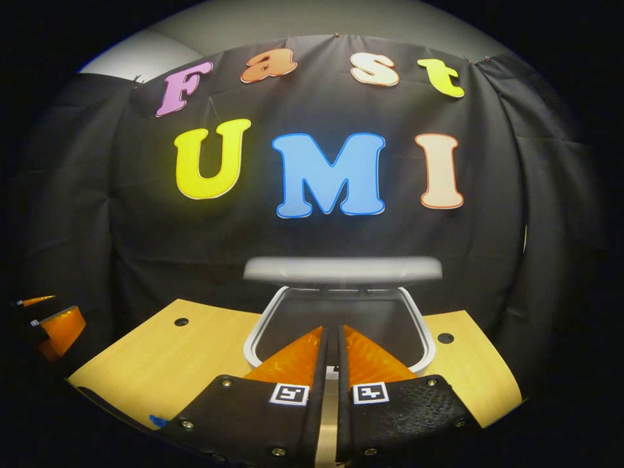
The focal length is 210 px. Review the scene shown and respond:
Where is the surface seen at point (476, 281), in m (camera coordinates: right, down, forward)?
(0.606, 0.199, 0.583)

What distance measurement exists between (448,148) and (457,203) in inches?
8.42

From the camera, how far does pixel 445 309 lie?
61.7cm

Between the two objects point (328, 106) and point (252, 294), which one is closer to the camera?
point (328, 106)

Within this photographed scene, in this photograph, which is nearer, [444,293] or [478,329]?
[478,329]

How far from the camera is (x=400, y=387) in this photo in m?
0.057

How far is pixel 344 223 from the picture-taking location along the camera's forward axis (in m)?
0.603

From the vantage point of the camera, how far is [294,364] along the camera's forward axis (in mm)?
93

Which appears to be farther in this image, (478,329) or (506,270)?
(506,270)

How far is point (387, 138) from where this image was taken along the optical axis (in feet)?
1.784

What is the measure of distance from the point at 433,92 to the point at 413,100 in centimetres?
11.5

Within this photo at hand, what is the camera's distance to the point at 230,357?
41.6cm

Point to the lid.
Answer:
(343, 269)

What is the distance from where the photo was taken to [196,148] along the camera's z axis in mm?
575

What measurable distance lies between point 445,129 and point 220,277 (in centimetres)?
97.9

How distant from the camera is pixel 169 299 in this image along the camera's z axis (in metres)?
0.716

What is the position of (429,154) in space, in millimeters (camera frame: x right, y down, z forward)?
(359, -290, 536)

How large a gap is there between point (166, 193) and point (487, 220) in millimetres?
1154
